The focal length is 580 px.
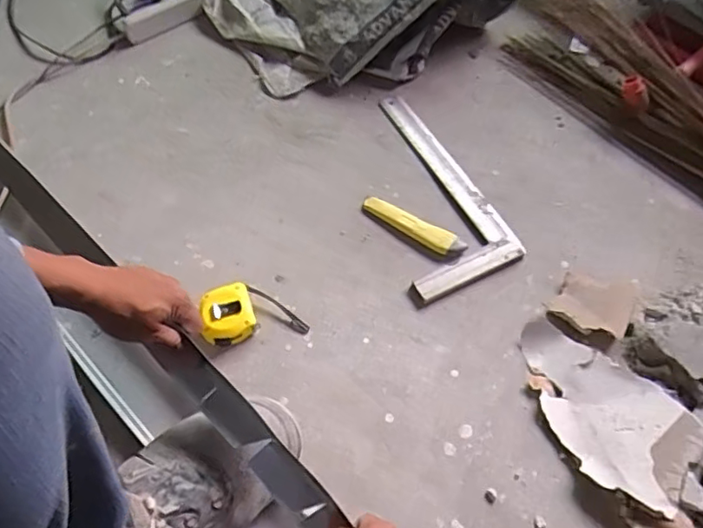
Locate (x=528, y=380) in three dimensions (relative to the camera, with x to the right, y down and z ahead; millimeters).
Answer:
(213, 141, 699)

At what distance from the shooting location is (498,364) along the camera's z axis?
71.4 cm

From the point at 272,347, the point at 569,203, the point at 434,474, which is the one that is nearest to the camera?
the point at 434,474

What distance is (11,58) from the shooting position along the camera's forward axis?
1.02 meters

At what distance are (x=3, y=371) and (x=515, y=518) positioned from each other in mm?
541

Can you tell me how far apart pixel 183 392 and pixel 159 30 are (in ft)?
2.29

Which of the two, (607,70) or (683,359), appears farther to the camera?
(607,70)

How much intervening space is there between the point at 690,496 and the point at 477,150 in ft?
1.77

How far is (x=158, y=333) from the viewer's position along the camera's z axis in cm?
58.8

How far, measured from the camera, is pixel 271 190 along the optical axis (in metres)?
0.85

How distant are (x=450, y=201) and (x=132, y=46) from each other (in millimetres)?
630

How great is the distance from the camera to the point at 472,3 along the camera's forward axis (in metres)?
1.10

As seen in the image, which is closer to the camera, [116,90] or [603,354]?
[603,354]

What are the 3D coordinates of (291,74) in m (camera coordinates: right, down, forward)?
(-0.104, -0.327, 0.998)

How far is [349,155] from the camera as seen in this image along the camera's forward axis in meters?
0.91

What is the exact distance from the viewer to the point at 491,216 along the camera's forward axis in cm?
82.6

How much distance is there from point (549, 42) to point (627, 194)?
0.37 meters

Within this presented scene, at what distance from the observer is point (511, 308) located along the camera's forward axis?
755 mm

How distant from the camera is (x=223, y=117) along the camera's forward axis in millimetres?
941

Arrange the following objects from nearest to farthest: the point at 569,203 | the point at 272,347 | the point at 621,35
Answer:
the point at 272,347 < the point at 569,203 < the point at 621,35

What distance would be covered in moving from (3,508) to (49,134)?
2.509ft

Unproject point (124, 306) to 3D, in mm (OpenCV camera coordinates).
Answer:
(-221, 41, 564)

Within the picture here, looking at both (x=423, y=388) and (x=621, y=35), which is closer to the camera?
(x=423, y=388)
